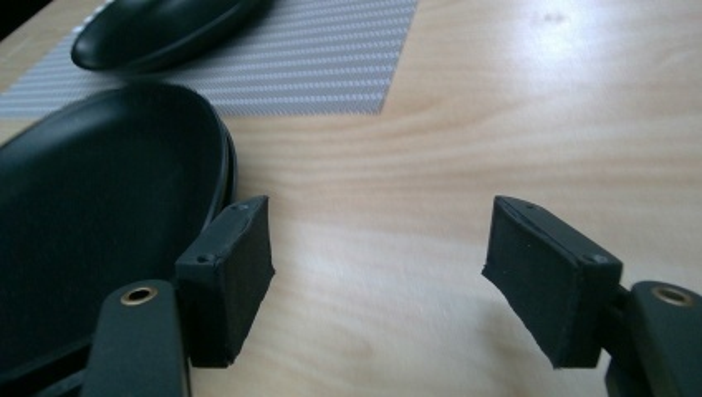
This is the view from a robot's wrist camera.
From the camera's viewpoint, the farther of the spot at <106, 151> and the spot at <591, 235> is the spot at <106, 151>.
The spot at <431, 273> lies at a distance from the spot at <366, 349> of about 1.4 inches.
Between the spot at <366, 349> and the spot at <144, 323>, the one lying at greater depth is the spot at <366, 349>.
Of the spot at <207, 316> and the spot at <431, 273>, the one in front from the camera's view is the spot at <207, 316>.
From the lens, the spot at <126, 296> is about 2.6 inches away.
